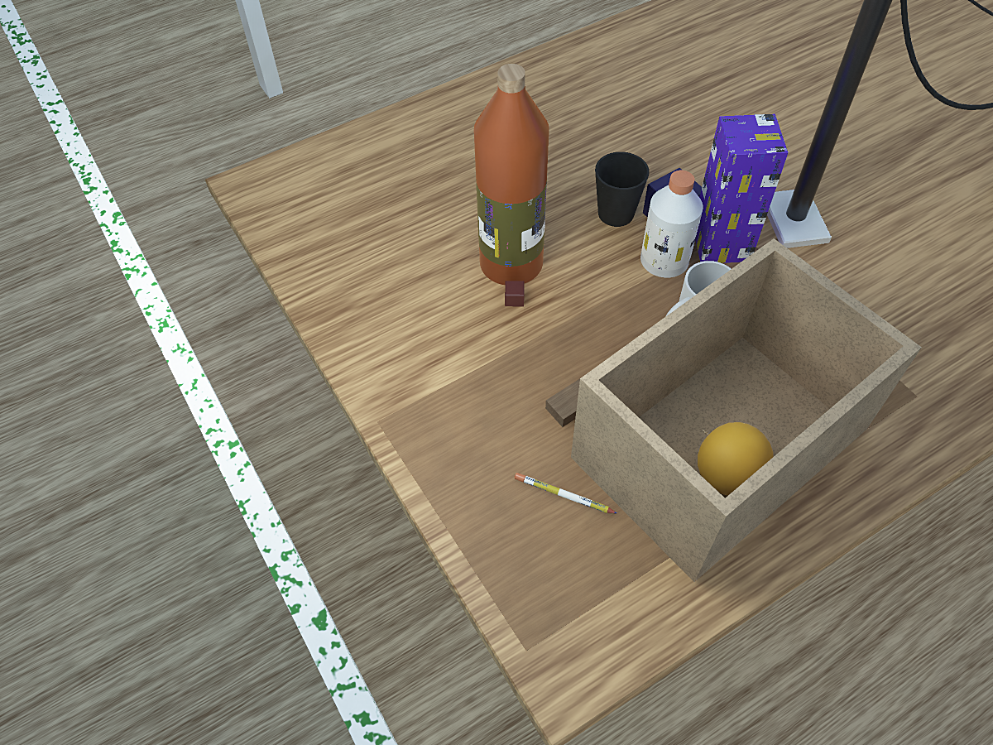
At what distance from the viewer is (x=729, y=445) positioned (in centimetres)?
95.2

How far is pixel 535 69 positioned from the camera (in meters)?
1.447

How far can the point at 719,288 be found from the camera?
964mm

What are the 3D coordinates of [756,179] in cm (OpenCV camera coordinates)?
(32.0, -23.8, 107.7)

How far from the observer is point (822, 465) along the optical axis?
101.4 cm

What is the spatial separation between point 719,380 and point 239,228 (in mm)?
701

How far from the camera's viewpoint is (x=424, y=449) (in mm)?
1050

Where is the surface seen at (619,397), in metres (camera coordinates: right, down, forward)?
(0.137, 0.028, 0.975)

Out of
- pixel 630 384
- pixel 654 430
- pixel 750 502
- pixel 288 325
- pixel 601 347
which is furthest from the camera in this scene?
pixel 288 325

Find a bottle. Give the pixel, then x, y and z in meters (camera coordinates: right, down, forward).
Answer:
(672, 227), at (0.223, -0.185, 1.113)

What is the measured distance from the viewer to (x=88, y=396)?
188.1 cm

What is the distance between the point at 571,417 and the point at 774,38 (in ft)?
2.761

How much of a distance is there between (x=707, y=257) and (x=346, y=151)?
569 millimetres

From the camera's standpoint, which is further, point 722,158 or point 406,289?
point 406,289

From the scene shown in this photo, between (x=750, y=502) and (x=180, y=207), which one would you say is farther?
(x=180, y=207)

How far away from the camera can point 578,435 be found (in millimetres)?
985

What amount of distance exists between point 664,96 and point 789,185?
26.1cm

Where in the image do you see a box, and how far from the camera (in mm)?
(739, 185), 1085 mm

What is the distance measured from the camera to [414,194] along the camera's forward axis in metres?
1.290
